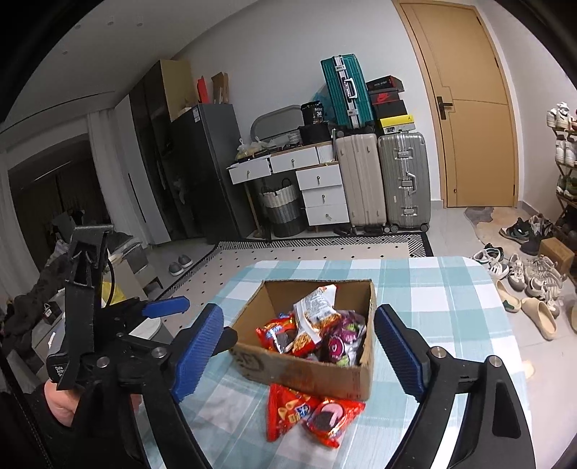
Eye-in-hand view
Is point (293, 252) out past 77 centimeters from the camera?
yes
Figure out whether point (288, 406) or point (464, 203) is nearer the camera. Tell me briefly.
point (288, 406)
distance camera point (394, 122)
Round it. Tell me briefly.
About 132 centimeters.
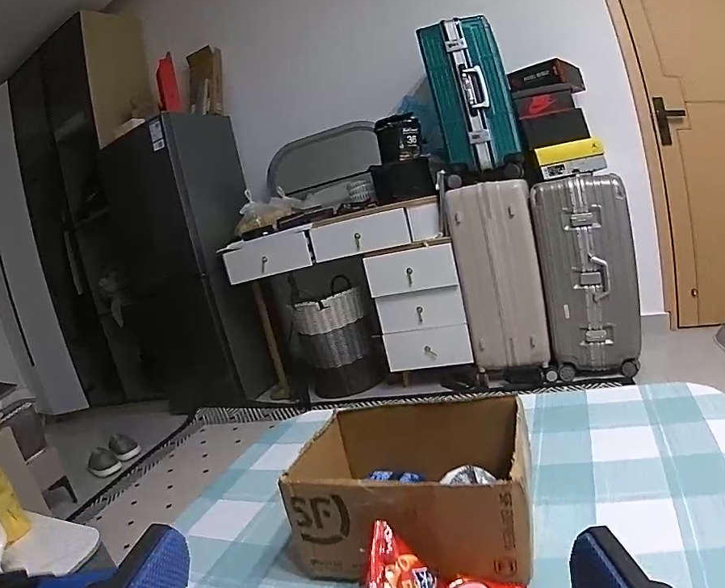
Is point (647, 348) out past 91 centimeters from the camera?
yes
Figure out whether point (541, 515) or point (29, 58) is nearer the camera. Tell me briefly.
point (541, 515)
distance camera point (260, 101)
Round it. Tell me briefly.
About 241 centimeters.
